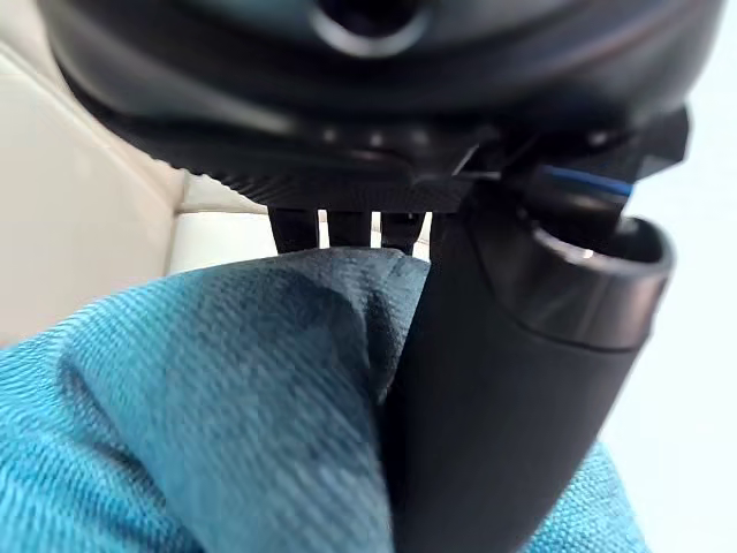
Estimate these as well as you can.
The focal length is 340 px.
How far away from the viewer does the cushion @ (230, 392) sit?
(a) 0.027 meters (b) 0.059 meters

b

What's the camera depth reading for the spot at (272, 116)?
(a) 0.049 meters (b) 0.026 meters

a

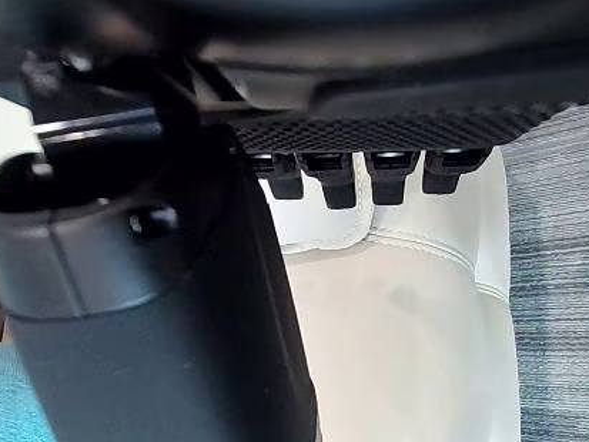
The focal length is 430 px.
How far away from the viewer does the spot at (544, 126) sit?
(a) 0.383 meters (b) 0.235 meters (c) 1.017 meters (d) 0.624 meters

d

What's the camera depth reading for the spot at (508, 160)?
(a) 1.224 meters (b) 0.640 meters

b

